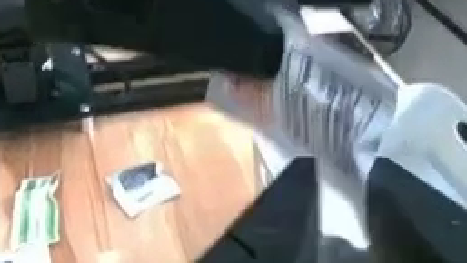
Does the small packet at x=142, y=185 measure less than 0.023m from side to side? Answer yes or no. No
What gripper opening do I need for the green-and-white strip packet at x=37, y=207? 0.035m
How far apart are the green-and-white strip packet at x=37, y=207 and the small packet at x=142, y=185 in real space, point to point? 0.085m
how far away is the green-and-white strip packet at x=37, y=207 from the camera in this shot 0.475m
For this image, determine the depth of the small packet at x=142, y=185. 0.509m
